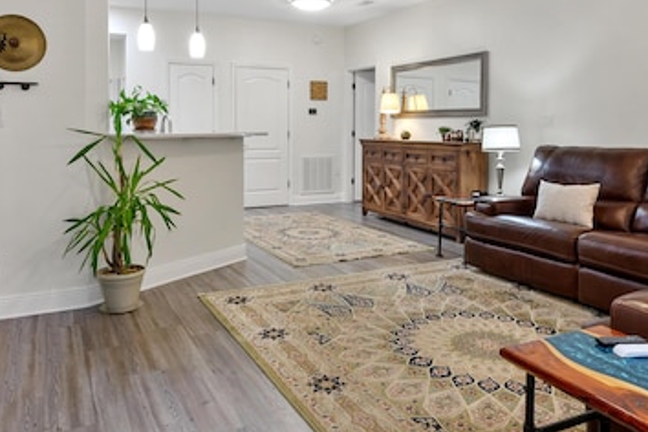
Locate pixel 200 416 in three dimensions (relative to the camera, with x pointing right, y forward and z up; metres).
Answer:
(-0.49, 2.46, -0.81)

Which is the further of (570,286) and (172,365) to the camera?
(570,286)

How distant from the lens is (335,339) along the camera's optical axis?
3183 mm

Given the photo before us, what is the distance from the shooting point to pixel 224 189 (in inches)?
191

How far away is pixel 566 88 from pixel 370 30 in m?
3.62

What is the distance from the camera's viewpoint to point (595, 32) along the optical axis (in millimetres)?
4470

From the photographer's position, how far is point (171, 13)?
7.42 metres

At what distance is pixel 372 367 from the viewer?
9.29 feet

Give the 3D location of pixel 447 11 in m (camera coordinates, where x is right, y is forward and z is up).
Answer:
(1.41, 6.23, 2.33)

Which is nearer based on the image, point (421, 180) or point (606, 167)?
point (606, 167)

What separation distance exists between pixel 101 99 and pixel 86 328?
1.45 m

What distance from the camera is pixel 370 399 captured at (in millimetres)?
2516

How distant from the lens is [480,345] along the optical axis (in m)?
3.04

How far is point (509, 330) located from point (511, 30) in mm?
3322

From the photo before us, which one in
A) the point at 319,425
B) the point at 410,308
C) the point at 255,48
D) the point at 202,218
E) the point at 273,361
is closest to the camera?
the point at 319,425

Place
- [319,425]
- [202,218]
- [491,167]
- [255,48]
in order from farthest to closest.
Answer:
[255,48], [491,167], [202,218], [319,425]

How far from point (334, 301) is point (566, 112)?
2.73m

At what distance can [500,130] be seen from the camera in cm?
493

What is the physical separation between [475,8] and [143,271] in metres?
4.24

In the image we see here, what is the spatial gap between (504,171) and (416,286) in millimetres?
2067

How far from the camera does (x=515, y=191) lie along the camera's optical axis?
5.48m

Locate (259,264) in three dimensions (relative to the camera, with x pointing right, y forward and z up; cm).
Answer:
(-53, 490, -39)

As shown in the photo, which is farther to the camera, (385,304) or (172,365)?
(385,304)
